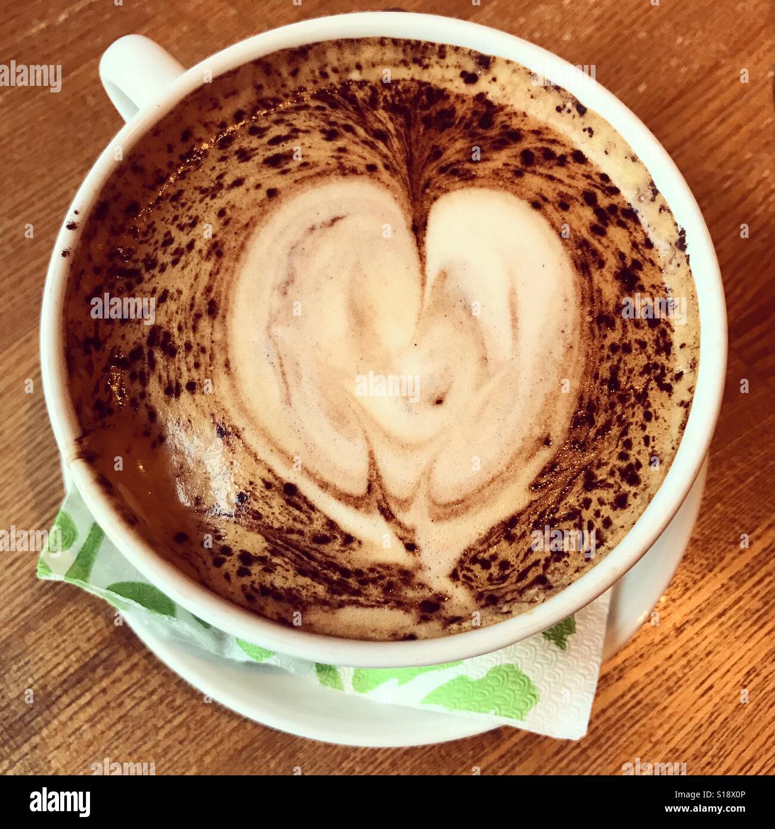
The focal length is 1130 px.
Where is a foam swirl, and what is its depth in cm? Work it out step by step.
Location: (363, 303)
Endpoints: (65, 333), (696, 348)
Span in pixels = sqrt((696 - 65)^2 + (348 - 333)^2) = 631 px
Actual span ≈ 11.7 cm
Depth = focal length * actual span / span in pixels = 1130 * 11.7 / 631 = 21.0 cm
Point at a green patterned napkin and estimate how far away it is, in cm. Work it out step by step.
Location: (460, 690)
Endpoints: (37, 565), (592, 698)
Span in pixels = sqrt((592 - 37)^2 + (698 - 565)^2) = 571 px
Actual span ≈ 11.3 cm
Depth = focal length * actual span / span in pixels = 1130 * 11.3 / 571 = 22.4 cm
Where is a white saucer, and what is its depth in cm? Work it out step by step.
Location: (400, 720)
Endpoints: (222, 704), (670, 580)
Span in pixels = sqrt((670 - 222)^2 + (704 - 580)^2) = 465 px
Actual span ≈ 9.6 cm
Depth = focal length * actual span / span in pixels = 1130 * 9.6 / 465 = 23.3 cm
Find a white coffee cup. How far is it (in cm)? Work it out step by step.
Location: (150, 101)
Endpoints: (100, 76), (642, 554)
Span in pixels = sqrt((642 - 100)^2 + (554 - 76)^2) = 723 px
Actual span ≈ 12.8 cm
Depth = focal length * actual span / span in pixels = 1130 * 12.8 / 723 = 20.0 cm
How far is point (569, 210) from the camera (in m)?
0.21
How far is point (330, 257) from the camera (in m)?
0.21
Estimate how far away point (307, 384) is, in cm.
20.9
